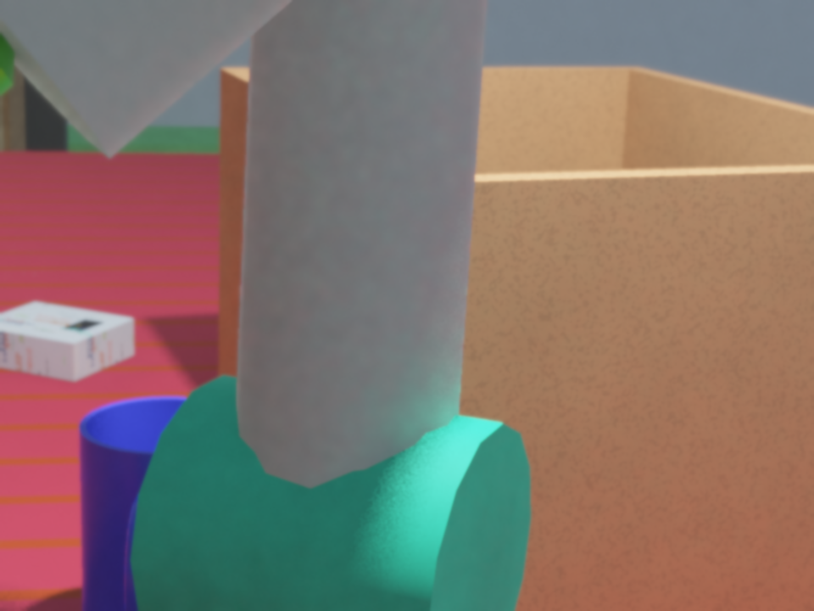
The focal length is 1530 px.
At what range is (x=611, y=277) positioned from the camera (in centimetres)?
65.2

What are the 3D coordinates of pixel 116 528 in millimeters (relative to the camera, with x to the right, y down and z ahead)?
(-122, 94, 644)

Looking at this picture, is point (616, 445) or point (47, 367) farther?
point (47, 367)

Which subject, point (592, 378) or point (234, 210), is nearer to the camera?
point (592, 378)

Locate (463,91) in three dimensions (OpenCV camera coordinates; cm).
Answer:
(1.8, -6.9, 49.5)

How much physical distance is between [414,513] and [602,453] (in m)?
0.201

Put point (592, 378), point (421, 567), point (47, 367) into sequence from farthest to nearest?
point (47, 367) > point (592, 378) > point (421, 567)

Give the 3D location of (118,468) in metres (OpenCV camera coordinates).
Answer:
(-0.120, 0.068, 0.636)

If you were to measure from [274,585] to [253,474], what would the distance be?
3.7 cm

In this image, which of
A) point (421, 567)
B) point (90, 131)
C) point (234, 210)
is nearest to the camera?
point (90, 131)

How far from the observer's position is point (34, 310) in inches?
43.98

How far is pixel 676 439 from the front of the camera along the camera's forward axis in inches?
26.96

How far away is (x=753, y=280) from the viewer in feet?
2.222

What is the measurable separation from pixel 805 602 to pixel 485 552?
0.272 metres

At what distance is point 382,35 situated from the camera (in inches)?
18.66

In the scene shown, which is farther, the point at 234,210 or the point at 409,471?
the point at 234,210

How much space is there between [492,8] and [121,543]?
14.162 feet

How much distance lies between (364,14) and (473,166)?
7.1cm

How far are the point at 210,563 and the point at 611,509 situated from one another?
9.15 inches

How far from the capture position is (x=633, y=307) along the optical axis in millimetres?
660

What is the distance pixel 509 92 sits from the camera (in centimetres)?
103.5

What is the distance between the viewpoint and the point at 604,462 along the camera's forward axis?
0.675 meters

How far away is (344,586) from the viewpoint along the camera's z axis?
493 mm
